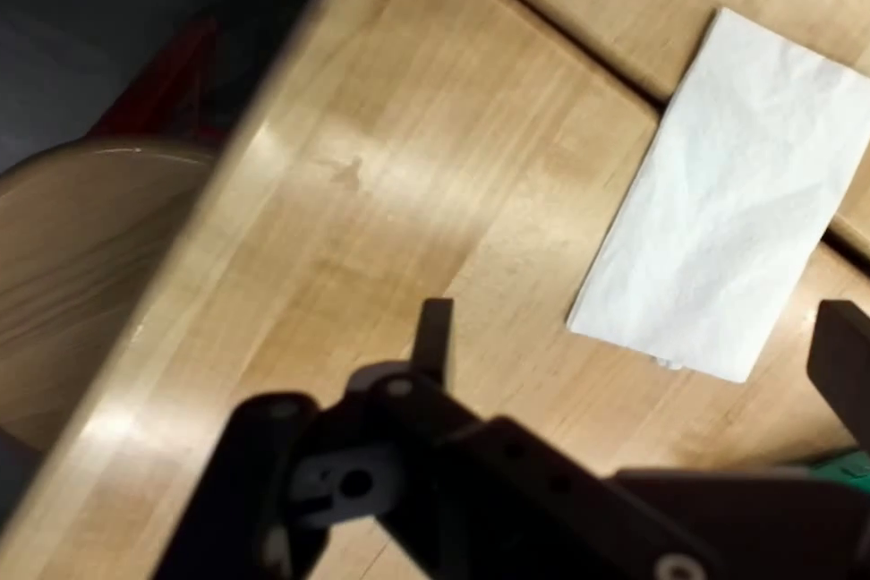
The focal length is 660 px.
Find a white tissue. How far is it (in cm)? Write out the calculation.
Pixel: (772, 113)
Edges: (656, 357), (805, 48)
Size in the image = sqrt((805 - 656)^2 + (357 - 48)^2) = 343 px
Physical size: about 14.7 cm
Depth = focal length * physical size / size in the image = 660 * 14.7 / 343 = 28.3 cm
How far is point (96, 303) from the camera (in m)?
0.566
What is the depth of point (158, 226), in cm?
55.3
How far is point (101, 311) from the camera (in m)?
0.570
